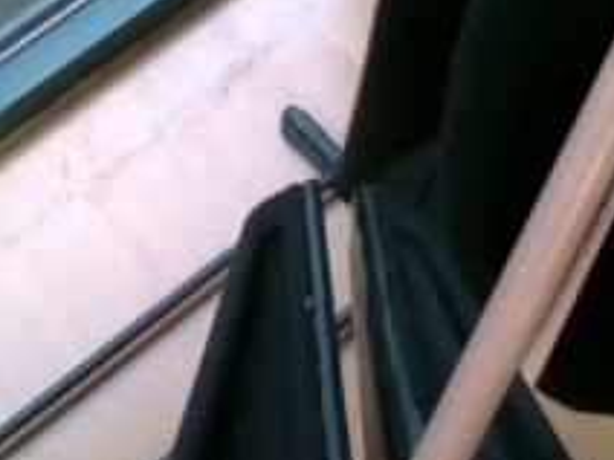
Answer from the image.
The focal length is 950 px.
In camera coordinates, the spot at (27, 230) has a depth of 1.3m.
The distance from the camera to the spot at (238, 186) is 1.3m.
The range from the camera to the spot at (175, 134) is 1.3m.
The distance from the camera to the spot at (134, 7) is 1.3m.
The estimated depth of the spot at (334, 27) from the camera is 1.4m.
